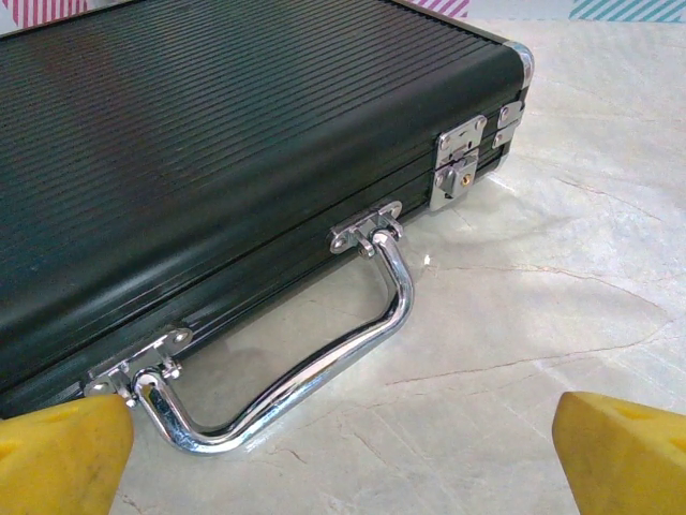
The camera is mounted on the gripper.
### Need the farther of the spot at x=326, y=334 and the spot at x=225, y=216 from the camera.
The spot at x=326, y=334 is deeper.

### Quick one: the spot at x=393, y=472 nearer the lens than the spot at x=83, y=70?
yes

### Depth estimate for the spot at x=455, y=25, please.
Depth: 19.7 cm.

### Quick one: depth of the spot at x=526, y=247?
Approximately 19.4 cm.

